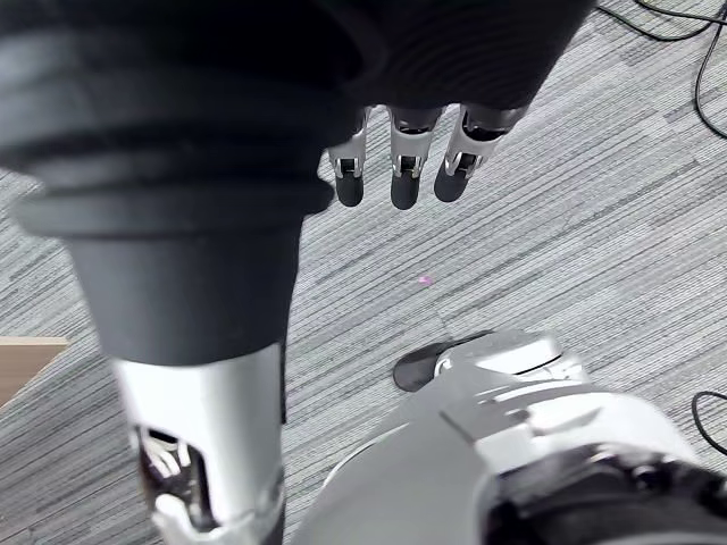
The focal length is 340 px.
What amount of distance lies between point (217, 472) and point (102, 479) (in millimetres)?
885

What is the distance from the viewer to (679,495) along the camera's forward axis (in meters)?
0.097

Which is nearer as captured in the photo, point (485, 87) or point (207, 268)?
point (207, 268)

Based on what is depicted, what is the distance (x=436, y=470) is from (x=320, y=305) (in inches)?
20.95

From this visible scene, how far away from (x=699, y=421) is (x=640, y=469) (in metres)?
0.652

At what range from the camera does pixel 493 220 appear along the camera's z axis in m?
0.604

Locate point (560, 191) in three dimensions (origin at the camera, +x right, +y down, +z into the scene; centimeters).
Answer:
(36.1, -16.9, 58.9)

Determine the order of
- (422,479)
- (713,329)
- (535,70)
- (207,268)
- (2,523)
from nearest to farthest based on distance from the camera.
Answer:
(207,268), (535,70), (422,479), (713,329), (2,523)

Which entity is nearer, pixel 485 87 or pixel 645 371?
pixel 485 87

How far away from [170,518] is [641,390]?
70.4 centimetres

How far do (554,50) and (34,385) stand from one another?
3.559 feet

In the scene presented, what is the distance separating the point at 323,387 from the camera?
0.636 meters

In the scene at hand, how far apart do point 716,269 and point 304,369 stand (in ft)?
2.379

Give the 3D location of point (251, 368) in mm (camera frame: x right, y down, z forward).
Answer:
(-20, 15, 64)

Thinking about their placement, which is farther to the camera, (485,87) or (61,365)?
(61,365)

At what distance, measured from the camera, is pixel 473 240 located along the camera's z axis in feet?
1.993

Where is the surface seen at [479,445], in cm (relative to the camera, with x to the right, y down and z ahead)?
(4.8, 6.1, 13.0)

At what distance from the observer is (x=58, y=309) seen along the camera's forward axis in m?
0.766

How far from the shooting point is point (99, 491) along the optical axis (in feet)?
2.298

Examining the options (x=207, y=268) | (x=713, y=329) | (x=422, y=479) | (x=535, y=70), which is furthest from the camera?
(x=713, y=329)

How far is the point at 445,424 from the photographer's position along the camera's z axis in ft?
0.510

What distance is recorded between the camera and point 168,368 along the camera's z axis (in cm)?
6.3

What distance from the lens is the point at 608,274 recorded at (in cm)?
57.0
